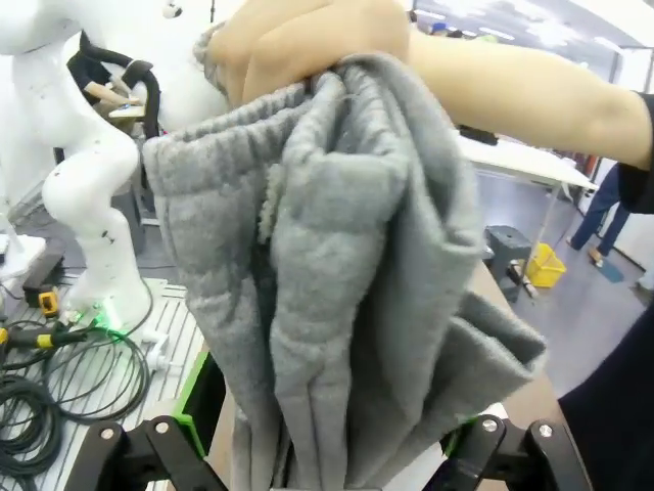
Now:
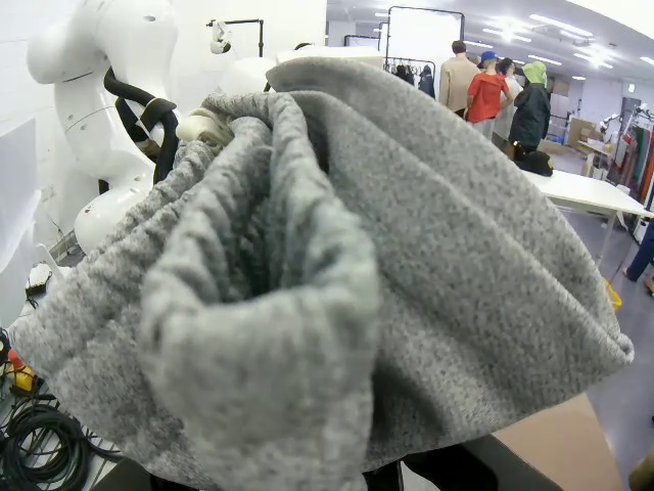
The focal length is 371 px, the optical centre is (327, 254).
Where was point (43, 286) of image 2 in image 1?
[3, 256]
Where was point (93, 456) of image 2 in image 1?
[65, 421]
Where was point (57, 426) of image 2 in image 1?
[29, 393]
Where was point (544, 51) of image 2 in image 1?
[497, 25]
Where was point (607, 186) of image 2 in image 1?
[553, 158]
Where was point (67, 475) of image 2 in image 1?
[42, 442]
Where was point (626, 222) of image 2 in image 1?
[571, 193]
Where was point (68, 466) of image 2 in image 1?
[43, 434]
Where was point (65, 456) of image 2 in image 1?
[39, 424]
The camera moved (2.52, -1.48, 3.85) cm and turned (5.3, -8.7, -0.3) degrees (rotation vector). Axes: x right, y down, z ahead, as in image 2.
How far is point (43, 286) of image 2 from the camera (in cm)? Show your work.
In image 1: (3, 256)
Lens distortion: too large to triangulate
Depth by eye ≈ 78.8 cm
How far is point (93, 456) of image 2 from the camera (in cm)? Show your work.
In image 1: (65, 421)
Lens distortion: too large to triangulate
Depth by eye ≈ 50.9 cm
